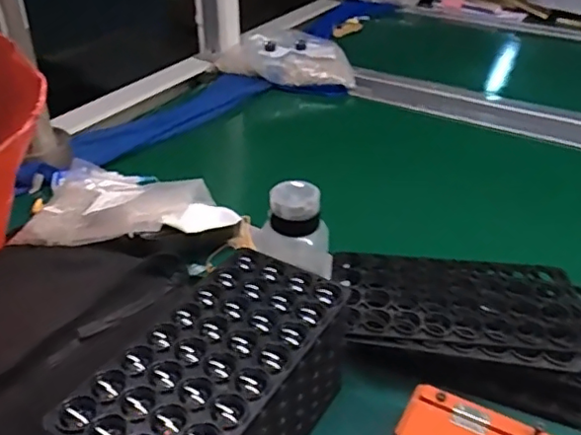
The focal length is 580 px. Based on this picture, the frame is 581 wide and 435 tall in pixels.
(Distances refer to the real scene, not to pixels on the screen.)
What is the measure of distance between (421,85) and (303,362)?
78.9 centimetres

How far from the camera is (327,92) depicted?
38.05 inches

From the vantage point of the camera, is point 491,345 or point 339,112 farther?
point 339,112

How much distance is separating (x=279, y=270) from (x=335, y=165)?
0.616 m

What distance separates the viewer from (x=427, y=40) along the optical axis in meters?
1.419

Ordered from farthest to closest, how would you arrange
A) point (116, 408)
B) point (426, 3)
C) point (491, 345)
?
point (426, 3) > point (491, 345) > point (116, 408)

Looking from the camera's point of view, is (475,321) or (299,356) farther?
(475,321)

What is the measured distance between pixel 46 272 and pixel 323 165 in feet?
1.999

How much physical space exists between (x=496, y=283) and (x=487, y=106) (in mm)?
583

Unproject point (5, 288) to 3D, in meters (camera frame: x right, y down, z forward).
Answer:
(-0.243, 0.061, 0.495)

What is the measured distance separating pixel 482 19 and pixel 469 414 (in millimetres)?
1124

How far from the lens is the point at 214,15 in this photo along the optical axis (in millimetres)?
1125

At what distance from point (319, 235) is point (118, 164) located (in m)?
0.383

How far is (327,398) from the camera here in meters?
0.459

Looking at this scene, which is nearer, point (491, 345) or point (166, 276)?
point (491, 345)

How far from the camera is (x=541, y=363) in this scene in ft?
1.422

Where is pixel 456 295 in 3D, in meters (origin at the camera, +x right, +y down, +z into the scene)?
(0.138, 0.065, 0.483)

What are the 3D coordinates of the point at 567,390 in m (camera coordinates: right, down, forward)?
(0.213, 0.133, 0.445)

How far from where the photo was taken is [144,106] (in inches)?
37.85

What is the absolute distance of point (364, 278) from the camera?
1.641 ft

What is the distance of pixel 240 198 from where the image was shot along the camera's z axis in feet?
3.787

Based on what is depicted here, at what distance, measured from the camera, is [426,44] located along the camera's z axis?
4.675ft

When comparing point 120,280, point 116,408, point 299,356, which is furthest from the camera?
point 120,280
